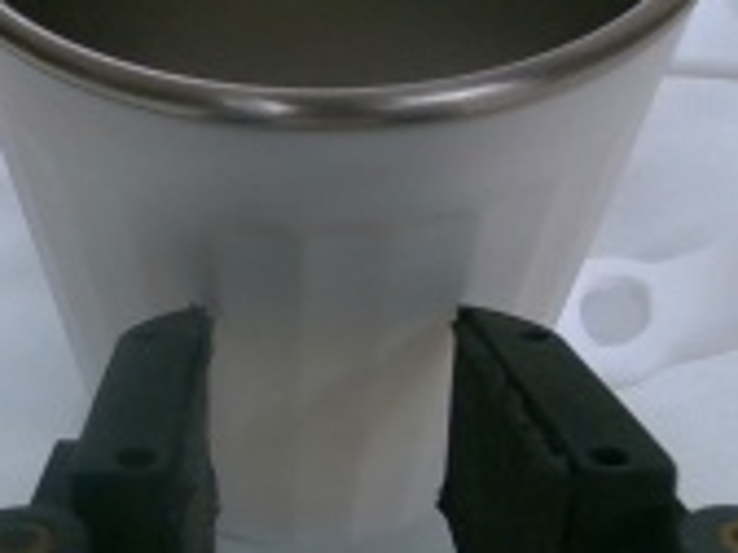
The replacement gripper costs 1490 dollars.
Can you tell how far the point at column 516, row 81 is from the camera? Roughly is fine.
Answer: 8 cm.
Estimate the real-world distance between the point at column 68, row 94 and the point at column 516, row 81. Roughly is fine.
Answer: 4 cm.
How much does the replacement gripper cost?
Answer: The replacement gripper costs 1490 dollars.
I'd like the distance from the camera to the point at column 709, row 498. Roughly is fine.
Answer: 18 cm.
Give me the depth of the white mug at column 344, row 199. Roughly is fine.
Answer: 8 cm.
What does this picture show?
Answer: It shows a close-up of a white cup-like container with a shiny metallic rim, with two dark gripper fingers in front of it and a white surface behind.
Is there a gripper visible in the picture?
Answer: Yes, two dark gripper fingers are visible at the bottom.
